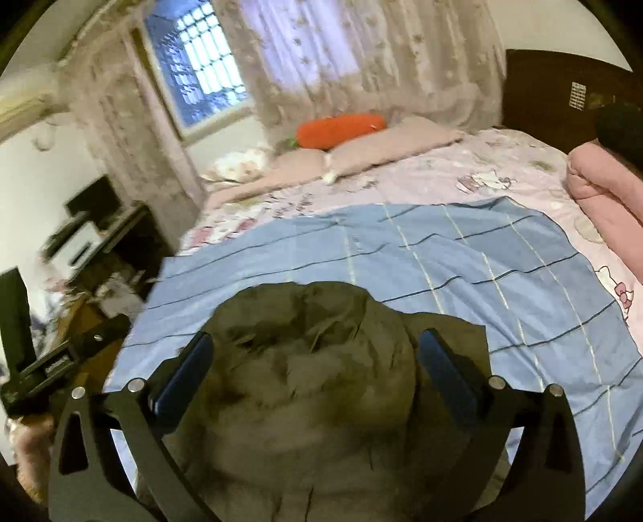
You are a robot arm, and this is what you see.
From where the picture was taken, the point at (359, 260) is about 58.8 cm away.
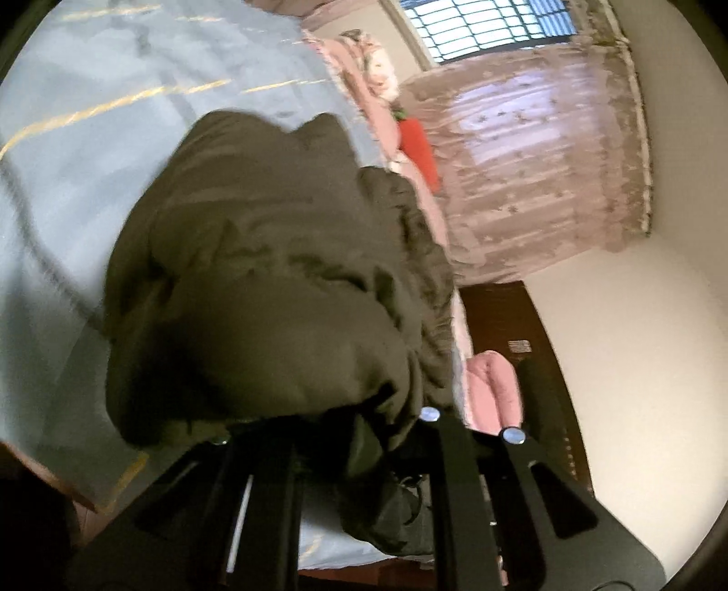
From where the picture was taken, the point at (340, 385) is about 6.6 cm away.
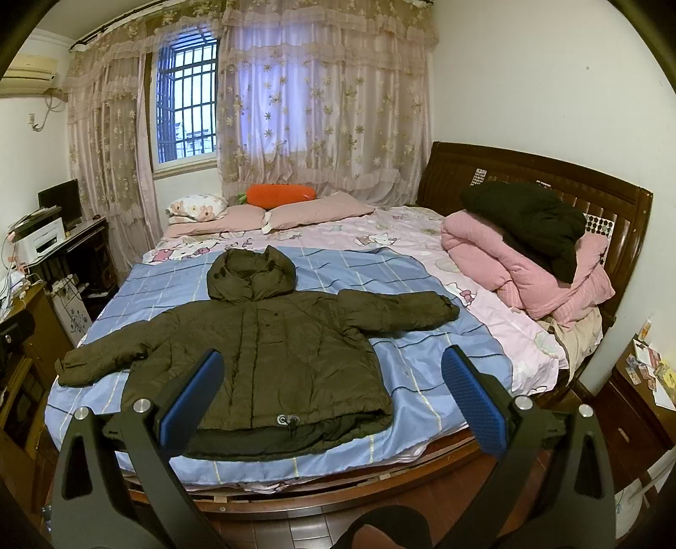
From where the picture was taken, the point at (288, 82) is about 144.4 cm away.
